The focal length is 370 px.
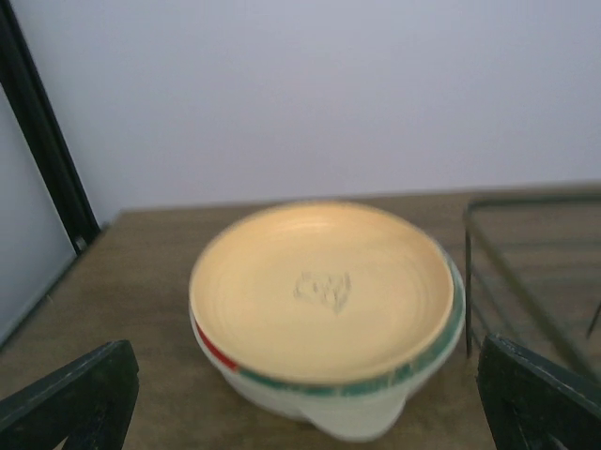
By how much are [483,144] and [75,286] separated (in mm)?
521

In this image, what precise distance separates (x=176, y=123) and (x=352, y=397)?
39.1cm

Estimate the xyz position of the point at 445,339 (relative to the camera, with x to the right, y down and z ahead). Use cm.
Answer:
(9.2, 7.3, 23.8)

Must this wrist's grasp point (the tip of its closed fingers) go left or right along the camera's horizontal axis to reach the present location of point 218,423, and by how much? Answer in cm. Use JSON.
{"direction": "left", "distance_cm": 5.7}

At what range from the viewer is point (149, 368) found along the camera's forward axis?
0.281 m

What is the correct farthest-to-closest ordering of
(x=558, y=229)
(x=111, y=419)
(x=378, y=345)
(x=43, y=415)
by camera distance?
(x=558, y=229) > (x=378, y=345) > (x=111, y=419) > (x=43, y=415)

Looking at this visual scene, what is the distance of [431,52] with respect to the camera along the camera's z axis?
0.431 metres

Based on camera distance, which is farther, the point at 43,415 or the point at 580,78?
the point at 580,78

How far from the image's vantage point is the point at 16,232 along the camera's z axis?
0.413 metres

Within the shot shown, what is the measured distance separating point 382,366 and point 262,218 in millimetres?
189

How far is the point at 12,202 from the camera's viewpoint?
1.349 ft

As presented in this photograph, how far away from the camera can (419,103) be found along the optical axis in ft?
1.513

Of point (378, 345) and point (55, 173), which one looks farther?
point (55, 173)

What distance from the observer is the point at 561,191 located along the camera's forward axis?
0.501m

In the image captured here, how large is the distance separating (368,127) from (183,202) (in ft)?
0.903

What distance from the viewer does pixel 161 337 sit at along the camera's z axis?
309 millimetres

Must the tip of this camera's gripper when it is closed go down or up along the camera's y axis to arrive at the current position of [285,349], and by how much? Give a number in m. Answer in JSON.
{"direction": "down", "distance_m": 0.049}

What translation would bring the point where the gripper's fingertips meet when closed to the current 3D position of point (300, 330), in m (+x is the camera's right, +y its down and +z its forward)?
(-0.003, 0.040, 0.173)

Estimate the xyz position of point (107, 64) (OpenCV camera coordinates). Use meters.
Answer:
(-0.229, -0.191, 0.424)

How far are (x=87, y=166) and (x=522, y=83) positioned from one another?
1.875 feet

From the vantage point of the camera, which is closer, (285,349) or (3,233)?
(285,349)

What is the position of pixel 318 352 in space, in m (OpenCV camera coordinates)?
(0.010, 0.085, 0.252)

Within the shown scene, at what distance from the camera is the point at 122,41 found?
1.356 ft

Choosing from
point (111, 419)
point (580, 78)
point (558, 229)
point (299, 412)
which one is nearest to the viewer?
point (111, 419)

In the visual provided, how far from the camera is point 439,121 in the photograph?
47.4cm

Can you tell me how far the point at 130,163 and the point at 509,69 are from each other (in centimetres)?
49.6

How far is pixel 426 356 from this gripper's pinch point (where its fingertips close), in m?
0.158
